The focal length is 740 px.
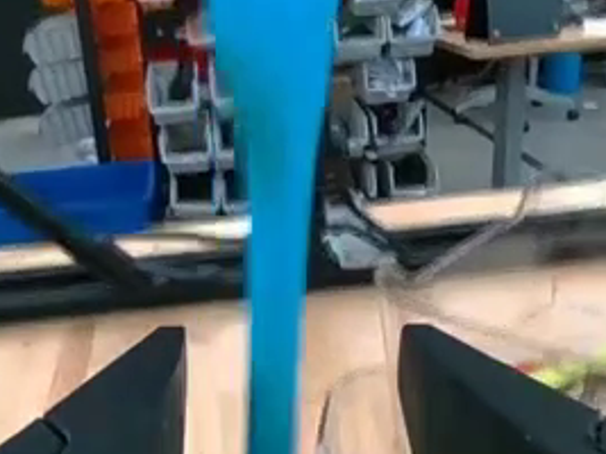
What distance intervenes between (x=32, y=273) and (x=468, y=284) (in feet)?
1.231

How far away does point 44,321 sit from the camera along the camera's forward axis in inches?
23.50

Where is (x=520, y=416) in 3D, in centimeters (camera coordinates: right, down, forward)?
(2.2, 1.9, 7.7)

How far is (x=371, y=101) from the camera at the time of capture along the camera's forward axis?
221.0 cm

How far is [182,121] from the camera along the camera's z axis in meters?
2.247

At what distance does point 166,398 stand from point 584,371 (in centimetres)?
44.2

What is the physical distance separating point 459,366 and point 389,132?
2.218 meters

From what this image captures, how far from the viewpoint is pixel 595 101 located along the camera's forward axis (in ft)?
14.302

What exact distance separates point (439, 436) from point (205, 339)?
486 mm

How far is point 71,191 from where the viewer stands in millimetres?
2306

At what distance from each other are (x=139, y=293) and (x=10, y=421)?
0.532 ft

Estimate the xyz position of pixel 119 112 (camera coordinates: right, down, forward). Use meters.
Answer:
(-0.652, -0.403, 2.521)

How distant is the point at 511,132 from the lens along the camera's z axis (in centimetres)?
259.1

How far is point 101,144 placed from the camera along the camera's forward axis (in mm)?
2566

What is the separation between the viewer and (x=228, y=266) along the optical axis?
0.639 metres

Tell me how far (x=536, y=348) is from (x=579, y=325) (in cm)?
6.3

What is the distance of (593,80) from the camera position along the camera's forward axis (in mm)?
4727

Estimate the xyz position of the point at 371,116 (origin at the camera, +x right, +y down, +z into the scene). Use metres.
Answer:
(0.195, -0.333, 2.255)
